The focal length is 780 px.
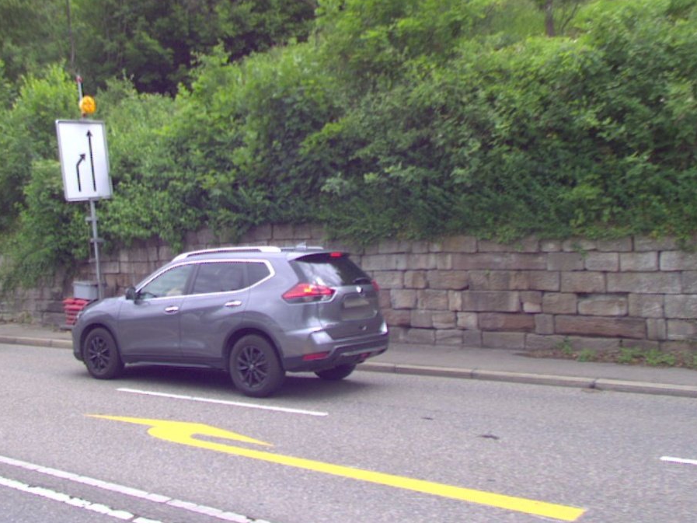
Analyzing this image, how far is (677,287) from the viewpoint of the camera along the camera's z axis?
35.0 ft

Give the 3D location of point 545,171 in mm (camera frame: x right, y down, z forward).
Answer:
(2682, -1216, 11509)

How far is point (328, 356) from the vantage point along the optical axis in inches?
328

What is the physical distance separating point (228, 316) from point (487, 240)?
4531 millimetres

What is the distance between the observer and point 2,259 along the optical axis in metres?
18.8

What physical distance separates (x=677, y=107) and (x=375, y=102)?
4.22 metres

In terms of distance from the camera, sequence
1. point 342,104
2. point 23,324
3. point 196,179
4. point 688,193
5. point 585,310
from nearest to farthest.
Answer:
point 688,193 → point 585,310 → point 342,104 → point 196,179 → point 23,324

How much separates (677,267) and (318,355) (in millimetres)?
5012

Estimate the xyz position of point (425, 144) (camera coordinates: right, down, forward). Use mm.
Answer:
(1140, -1764, 12521)

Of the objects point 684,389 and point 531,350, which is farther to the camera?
point 531,350

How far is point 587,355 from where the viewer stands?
10734 millimetres

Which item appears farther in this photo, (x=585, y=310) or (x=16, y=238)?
(x=16, y=238)

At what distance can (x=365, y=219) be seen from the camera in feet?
41.5

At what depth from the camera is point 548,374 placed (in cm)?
984

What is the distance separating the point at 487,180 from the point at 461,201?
47cm

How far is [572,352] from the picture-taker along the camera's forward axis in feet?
36.4

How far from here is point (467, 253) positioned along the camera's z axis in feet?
39.4

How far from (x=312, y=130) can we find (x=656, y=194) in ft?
17.3

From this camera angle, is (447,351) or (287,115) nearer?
(447,351)

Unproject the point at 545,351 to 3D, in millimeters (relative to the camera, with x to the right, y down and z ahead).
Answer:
(2652, 1214, 11366)

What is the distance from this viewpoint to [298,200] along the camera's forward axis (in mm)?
13284

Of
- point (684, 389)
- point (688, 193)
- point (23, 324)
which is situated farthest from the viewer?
point (23, 324)

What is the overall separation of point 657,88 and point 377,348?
5.08 metres
